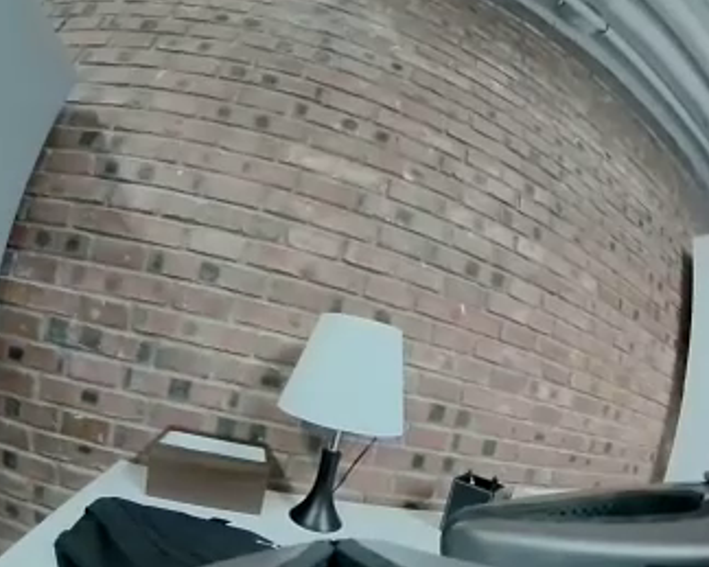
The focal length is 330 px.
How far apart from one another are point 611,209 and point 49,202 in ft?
5.113

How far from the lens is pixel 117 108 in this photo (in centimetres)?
62.1

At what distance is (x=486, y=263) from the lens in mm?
807

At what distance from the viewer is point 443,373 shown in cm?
72.3

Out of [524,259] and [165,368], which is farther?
[524,259]

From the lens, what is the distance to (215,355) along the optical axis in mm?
589

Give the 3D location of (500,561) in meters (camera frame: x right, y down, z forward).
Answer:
(0.046, 0.078, 0.071)

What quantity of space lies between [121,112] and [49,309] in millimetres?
445

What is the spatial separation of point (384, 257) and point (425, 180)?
0.733 ft

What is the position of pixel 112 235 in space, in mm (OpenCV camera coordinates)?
(-466, -119, 573)

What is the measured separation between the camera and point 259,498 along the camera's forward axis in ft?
1.469

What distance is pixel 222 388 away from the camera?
580 millimetres

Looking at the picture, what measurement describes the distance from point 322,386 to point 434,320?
0.367 metres

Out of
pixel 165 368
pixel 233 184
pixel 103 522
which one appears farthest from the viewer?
pixel 233 184

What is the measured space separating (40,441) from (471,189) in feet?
3.690

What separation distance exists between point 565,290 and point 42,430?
132.2cm

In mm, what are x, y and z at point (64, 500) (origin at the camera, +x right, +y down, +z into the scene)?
(-601, 406, 431)

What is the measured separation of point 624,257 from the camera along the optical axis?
1010 mm

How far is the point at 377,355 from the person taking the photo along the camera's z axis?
0.485 metres

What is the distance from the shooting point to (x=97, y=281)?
0.548 m

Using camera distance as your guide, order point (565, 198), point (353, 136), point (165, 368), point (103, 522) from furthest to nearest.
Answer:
1. point (565, 198)
2. point (353, 136)
3. point (165, 368)
4. point (103, 522)

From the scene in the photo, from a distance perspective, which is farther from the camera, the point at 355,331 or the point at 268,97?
the point at 268,97

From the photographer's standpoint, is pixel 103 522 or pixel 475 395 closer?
pixel 103 522
